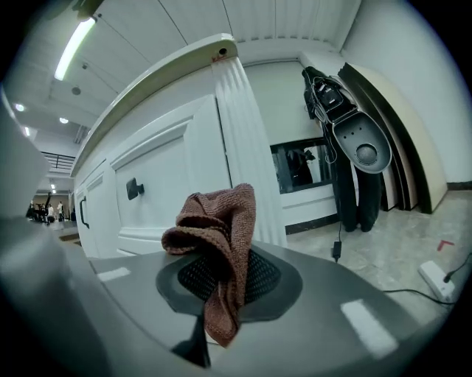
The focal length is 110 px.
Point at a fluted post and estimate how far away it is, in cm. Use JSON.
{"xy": [247, 146], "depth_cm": 12.2}
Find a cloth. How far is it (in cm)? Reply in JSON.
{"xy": [217, 242], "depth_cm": 7.0}
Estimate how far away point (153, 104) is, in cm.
15.8
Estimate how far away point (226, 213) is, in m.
0.082
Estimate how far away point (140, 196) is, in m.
0.155
